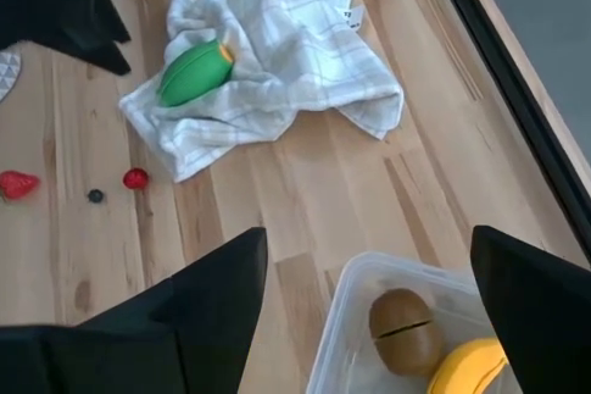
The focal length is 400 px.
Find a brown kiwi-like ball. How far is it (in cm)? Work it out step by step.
Location: (406, 334)
Endpoints: (377, 347), (432, 322)
Size in pixels = sqrt((432 - 377)**2 + (347 - 322)**2) = 60 px
True size ~ 4.9 cm
Distance from the camera = focal length * true size / size in pixels = 400 * 4.9 / 60 = 32.7 cm
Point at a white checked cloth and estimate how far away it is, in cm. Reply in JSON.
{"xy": [308, 68], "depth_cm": 37.5}
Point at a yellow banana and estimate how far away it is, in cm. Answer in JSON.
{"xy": [473, 364], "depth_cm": 30.6}
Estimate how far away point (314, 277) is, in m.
0.379
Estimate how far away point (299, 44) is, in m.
0.399
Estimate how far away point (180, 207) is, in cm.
41.7
